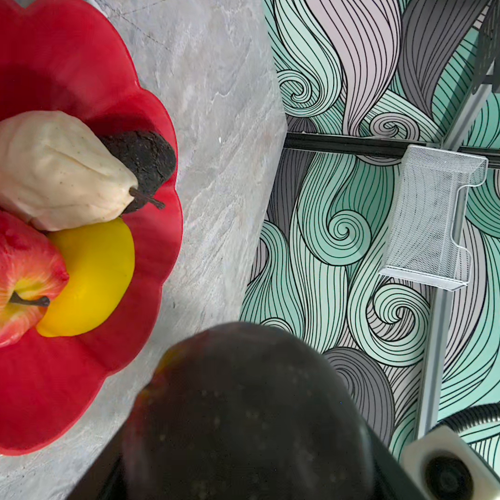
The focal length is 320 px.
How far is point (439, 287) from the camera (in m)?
0.644
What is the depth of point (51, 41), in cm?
17.9
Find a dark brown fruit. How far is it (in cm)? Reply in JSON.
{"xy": [244, 436], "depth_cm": 5.8}
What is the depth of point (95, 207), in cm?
18.0
